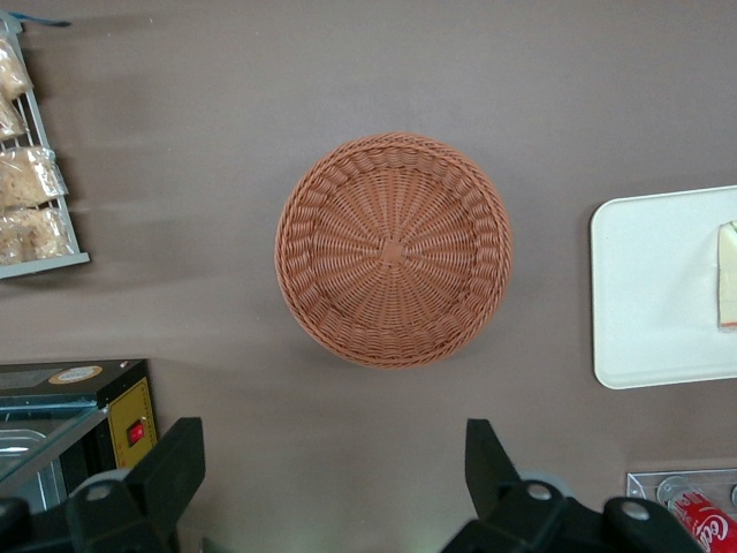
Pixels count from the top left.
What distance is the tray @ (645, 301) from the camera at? 60.8 centimeters.
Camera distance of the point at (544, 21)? 54.9 centimeters.
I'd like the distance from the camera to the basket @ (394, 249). 59.3 centimeters.
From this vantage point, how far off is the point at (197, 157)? 59.2 centimeters.
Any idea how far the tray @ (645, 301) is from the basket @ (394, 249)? 35.2 centimeters.
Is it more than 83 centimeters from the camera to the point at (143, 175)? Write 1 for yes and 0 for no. 0
